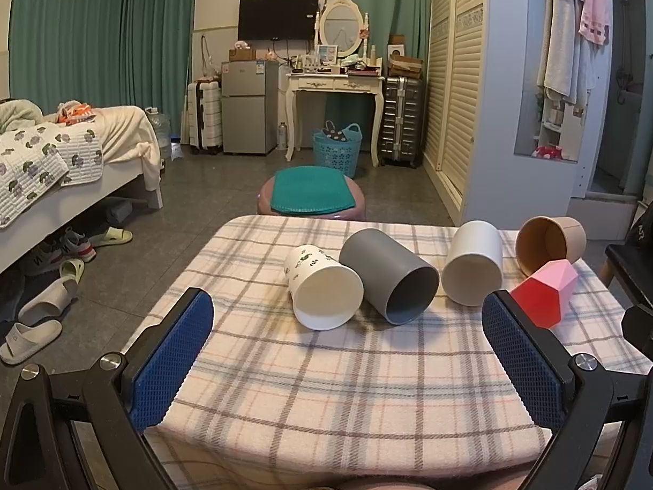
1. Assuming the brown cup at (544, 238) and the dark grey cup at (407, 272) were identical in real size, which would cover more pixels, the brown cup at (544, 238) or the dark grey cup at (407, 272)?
the dark grey cup
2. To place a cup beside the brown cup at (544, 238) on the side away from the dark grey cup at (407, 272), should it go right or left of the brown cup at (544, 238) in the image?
right
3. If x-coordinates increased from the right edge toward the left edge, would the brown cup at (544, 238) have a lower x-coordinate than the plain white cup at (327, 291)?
yes
